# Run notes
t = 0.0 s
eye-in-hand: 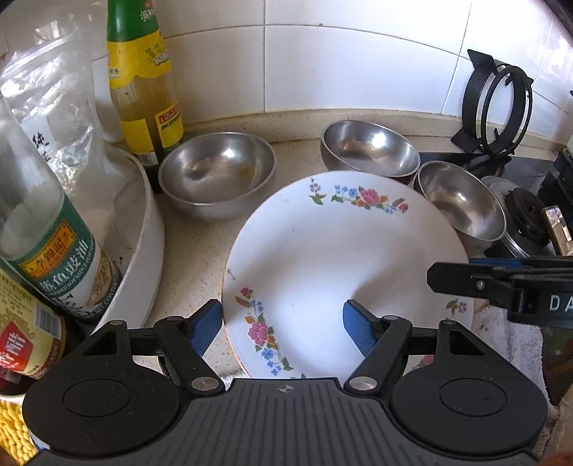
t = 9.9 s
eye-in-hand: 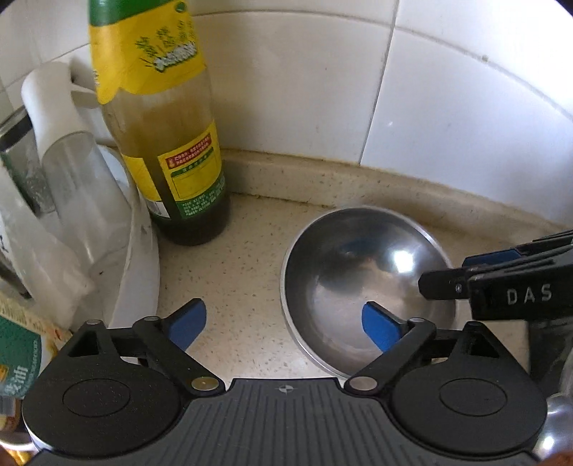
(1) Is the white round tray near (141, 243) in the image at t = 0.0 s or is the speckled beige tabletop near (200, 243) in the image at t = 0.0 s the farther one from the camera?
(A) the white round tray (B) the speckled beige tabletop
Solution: (B)
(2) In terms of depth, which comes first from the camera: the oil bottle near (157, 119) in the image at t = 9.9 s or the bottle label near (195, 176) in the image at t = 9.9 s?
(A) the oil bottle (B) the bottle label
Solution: (A)
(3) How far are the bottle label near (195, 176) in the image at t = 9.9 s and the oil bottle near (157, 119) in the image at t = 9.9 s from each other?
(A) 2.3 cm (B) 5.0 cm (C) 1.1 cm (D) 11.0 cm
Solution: (B)
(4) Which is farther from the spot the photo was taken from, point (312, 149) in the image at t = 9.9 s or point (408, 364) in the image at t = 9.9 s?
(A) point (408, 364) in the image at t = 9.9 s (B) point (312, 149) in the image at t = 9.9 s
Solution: (B)
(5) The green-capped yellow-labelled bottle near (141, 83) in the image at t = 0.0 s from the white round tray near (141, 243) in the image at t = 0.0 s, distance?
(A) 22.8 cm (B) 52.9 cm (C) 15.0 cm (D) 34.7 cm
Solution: (C)
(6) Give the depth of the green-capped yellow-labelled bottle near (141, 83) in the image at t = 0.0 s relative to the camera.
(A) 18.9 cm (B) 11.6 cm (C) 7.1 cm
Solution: (A)
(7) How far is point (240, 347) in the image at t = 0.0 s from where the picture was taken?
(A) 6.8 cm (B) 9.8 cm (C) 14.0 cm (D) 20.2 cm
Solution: (C)
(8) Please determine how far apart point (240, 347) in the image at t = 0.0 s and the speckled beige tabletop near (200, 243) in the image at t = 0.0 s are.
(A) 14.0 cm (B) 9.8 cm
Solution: (A)
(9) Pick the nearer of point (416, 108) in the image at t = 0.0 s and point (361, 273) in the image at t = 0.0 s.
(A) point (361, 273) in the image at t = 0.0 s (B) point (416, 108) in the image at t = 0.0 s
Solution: (A)
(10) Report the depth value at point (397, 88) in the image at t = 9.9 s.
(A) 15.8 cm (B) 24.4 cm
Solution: (A)
